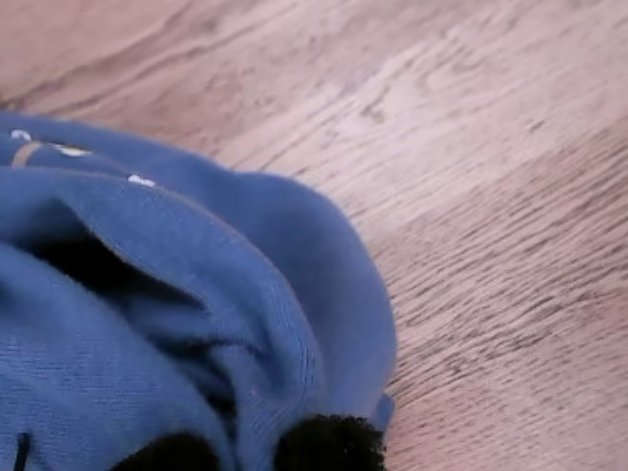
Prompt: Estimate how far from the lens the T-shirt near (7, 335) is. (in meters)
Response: 0.123

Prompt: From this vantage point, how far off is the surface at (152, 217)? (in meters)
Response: 0.137

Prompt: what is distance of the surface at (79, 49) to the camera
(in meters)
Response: 0.267

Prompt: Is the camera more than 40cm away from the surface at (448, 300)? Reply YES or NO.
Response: NO

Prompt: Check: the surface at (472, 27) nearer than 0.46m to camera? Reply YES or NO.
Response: YES

